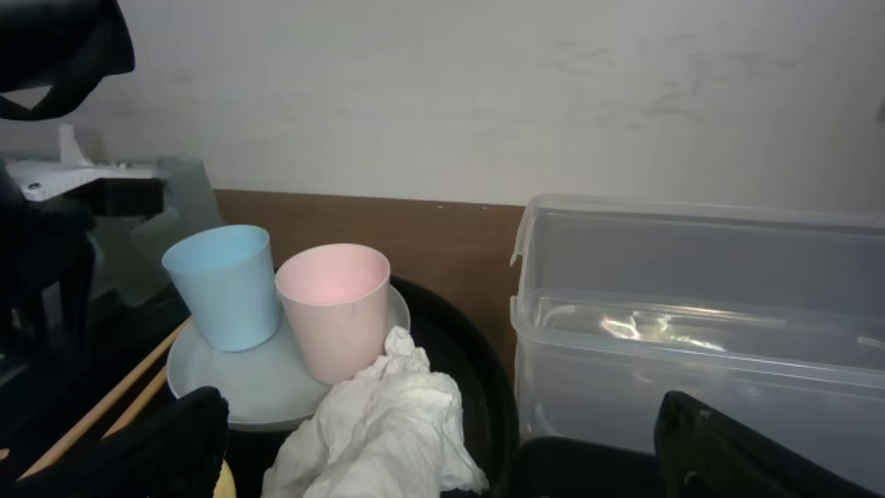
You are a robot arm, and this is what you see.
**Gust hitting the blue cup on its outward-facing side: would it move right or left in the photo?**
right

**Of the two upright gridlines in a rule-of-thirds overlay, which one, right or left, is closer to the blue cup?**
left

